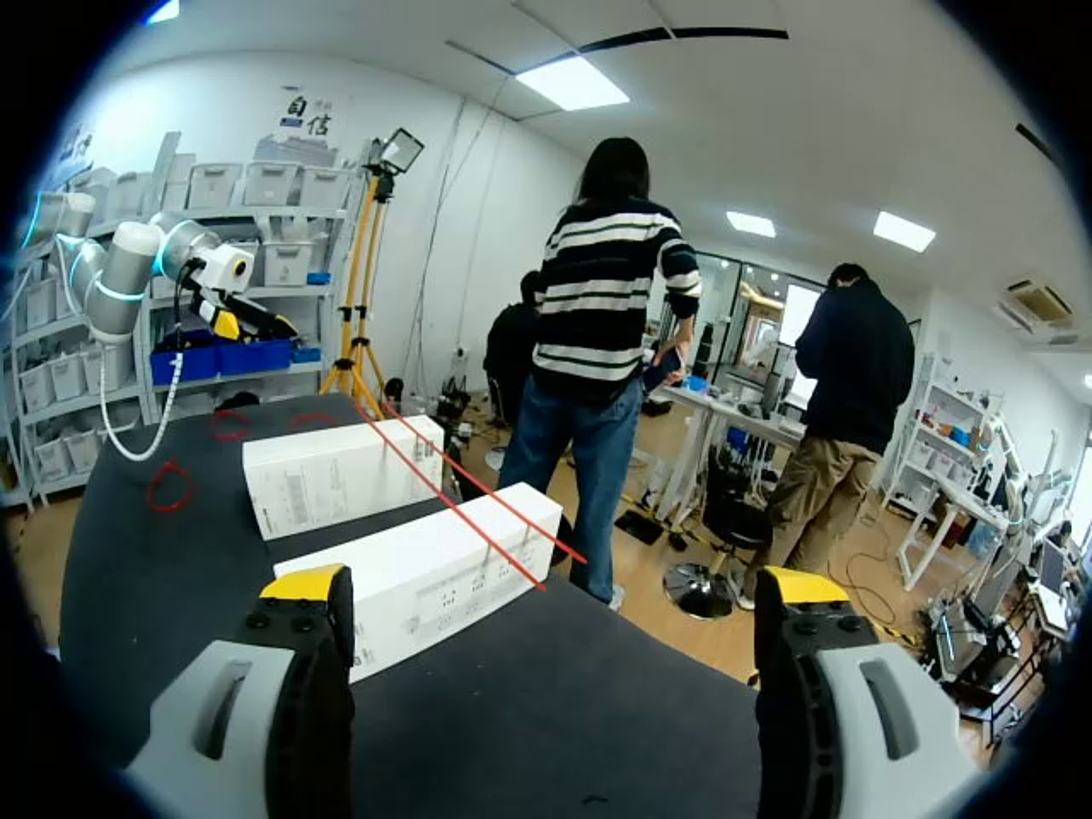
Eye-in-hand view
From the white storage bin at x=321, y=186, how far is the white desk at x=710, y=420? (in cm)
236.9

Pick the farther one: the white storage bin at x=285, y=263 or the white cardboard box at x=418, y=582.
white storage bin

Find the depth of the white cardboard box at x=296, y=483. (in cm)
33.7

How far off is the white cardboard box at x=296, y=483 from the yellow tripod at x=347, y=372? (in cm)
180.7

